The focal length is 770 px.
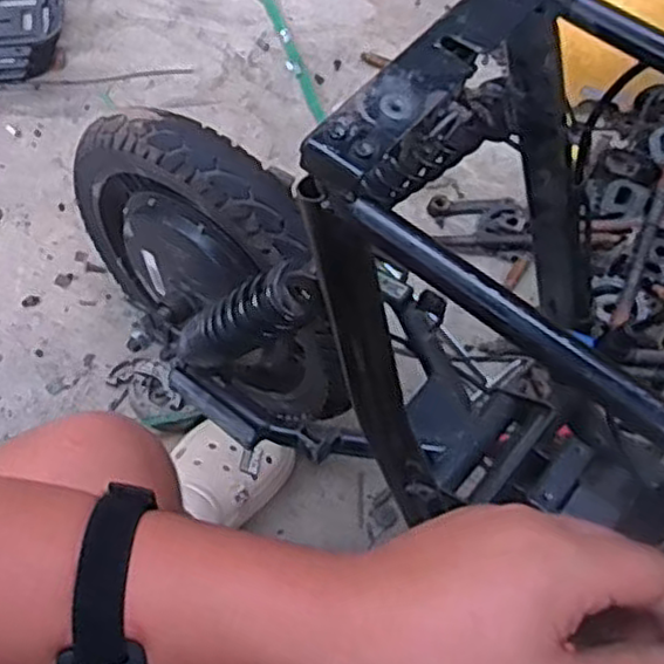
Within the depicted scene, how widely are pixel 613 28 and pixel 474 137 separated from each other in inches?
4.87

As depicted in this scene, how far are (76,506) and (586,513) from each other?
1.561 feet

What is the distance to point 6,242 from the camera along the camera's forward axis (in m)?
1.033

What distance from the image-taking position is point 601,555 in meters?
0.321

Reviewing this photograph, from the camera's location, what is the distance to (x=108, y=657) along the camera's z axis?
0.301 m

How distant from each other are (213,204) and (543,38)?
0.940ft

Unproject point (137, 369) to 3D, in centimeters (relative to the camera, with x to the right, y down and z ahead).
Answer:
(-25.5, 4.9, 97.2)

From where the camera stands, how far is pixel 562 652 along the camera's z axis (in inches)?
12.24

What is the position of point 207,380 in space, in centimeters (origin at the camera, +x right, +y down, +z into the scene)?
(-12.3, 4.6, 73.9)

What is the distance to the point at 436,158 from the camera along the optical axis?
0.646m

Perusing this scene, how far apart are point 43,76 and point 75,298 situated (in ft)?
1.344

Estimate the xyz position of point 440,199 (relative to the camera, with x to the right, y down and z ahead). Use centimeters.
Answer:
(15.1, -19.8, 118.7)

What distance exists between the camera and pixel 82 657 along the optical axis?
0.983 feet

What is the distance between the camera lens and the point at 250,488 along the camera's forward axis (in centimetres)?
88.6

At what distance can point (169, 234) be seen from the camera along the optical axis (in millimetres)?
755

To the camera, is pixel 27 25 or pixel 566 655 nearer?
pixel 566 655

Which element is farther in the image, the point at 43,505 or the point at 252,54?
the point at 252,54

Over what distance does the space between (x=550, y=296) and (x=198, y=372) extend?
0.321 m

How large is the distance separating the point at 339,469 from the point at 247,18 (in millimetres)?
782

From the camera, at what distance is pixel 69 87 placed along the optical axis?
1173mm

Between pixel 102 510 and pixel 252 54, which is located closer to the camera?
pixel 102 510
